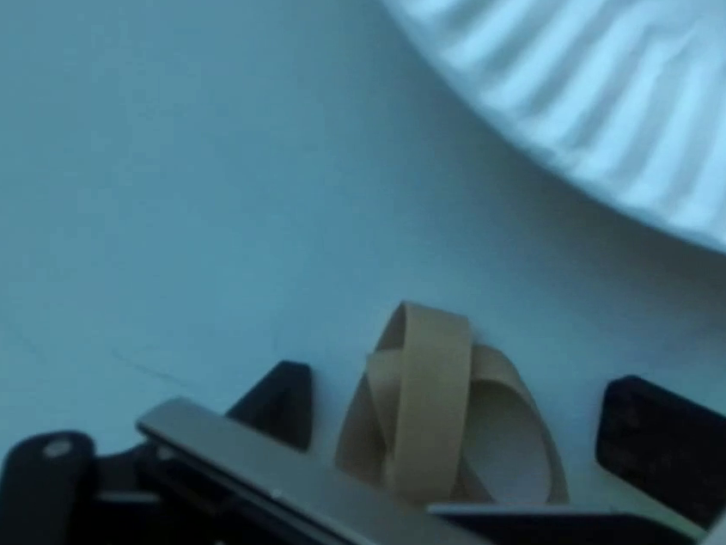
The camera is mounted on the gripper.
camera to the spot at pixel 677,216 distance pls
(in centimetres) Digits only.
11.0
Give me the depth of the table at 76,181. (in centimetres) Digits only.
12.9
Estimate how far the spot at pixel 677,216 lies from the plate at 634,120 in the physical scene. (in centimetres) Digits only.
1.8
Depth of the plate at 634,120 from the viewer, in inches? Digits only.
4.3
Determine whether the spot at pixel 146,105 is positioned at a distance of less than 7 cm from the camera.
No.
